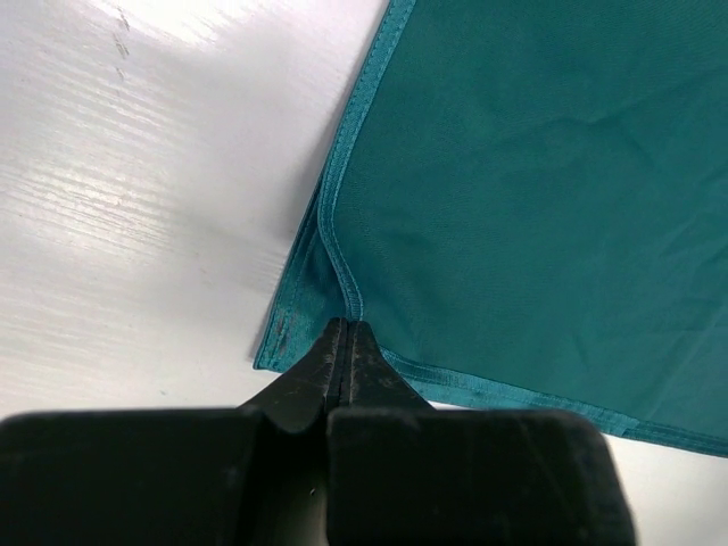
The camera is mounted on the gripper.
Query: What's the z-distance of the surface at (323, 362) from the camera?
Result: 4.1 in
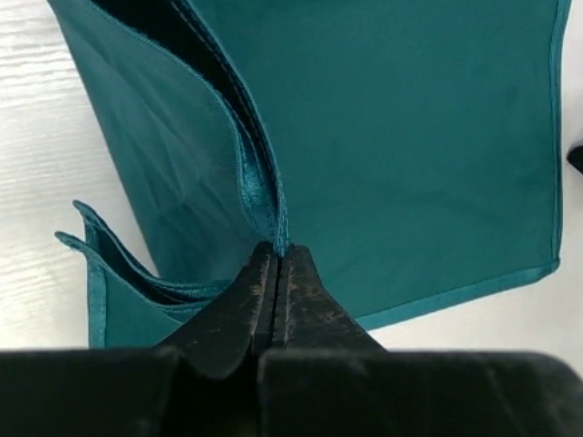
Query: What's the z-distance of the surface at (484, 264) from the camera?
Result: 14.9 in
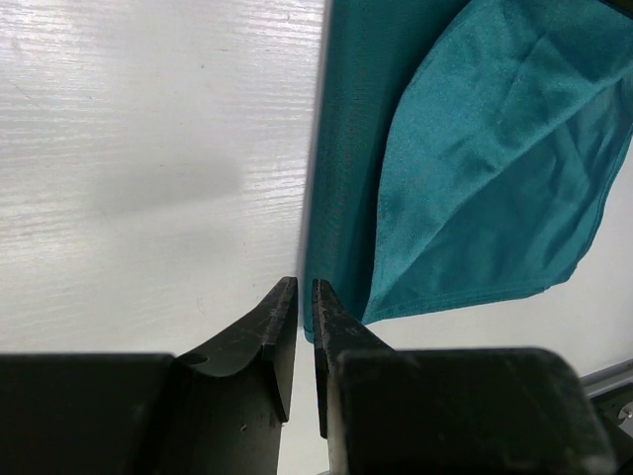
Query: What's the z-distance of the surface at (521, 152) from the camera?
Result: 9.5 in
